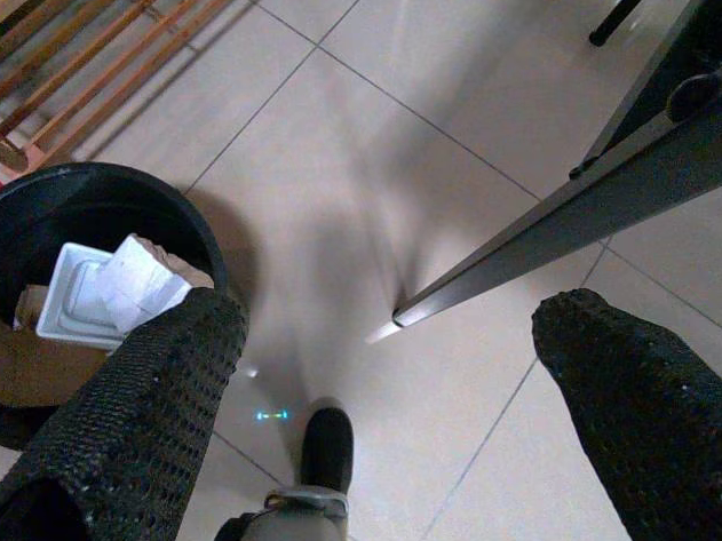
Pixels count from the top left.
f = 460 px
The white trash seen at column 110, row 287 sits 0.534 m from the camera.
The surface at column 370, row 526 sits 0.626 m from the camera.
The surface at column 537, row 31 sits 0.790 m from the camera.
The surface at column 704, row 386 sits 0.061 m from the camera.
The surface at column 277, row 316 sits 0.667 m from the camera.
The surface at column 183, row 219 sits 0.516 m from the camera.
